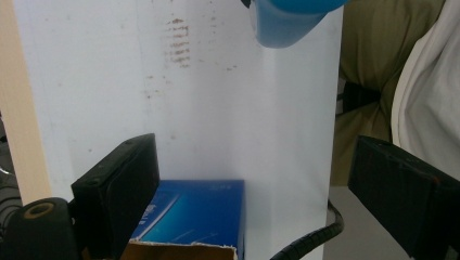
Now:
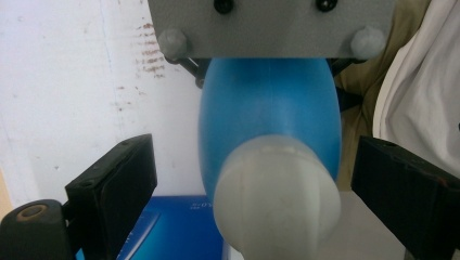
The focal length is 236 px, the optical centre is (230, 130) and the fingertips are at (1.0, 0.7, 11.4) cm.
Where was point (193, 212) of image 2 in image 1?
[211, 193]
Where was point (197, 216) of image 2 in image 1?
[215, 196]
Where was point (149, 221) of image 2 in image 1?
[170, 198]
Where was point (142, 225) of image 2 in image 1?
[164, 202]
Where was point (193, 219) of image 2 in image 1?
[211, 198]
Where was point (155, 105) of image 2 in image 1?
[180, 93]
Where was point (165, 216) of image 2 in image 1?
[185, 195]
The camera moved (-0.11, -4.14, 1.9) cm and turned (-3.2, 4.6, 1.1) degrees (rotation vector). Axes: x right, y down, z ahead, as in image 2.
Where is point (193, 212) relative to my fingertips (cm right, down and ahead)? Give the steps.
Same point in image 1: (211, 193)
Lens distortion: small
With the camera's turn undone = (211, 193) rotated by (3.2, -4.6, -1.1) degrees = (193, 180)
Disparity in y = 180 - 212 = -32 px
Pixels from centre = 180 - 130 = 50 px
Depth = (focal length × move down - pixels from centre × move ahead) / disparity = (236 × (-4.14) - 50 × 1.9) / (-32) = (-977.04 - 95) / (-32) = -1072.04 / (-32) = 33.5 cm
Right of the camera = (x - centre x) × depth / focal length = (193 - 230) × 33.5 / 236 = -5.3 cm
Down from the camera = (y - centre y) × depth / focal length = (212 - 130) × 33.5 / 236 = 11.6 cm
From the fingertips = (right, down, depth) - fingertips = (-5.3, 11.6, 33.5) - (1.0, 0.7, 11.4) = (-6.3, 10.9, 22.1) cm
Between the fingers? no
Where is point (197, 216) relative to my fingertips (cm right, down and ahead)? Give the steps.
Same point in image 1: (215, 196)
Lens distortion: small
With the camera's turn undone = (215, 196) rotated by (3.2, -4.6, -1.1) degrees = (197, 183)
Disparity in y = 183 - 216 = -33 px
Pixels from centre = 183 - 130 = 53 px
Depth = (focal length × move down - pixels from centre × move ahead) / disparity = (236 × (-4.14) - 53 × 1.9) / (-33) = (-977.04 - 100.7) / (-33) = -1077.74 / (-33) = 32.7 cm
Right of the camera = (x - centre x) × depth / focal length = (197 - 230) × 32.7 / 236 = -4.6 cm
Down from the camera = (y - centre y) × depth / focal length = (216 - 130) × 32.7 / 236 = 11.9 cm
From the fingertips = (right, down, depth) - fingertips = (-4.6, 11.9, 32.7) - (1.0, 0.7, 11.4) = (-5.6, 11.2, 21.3) cm
Between the fingers? no
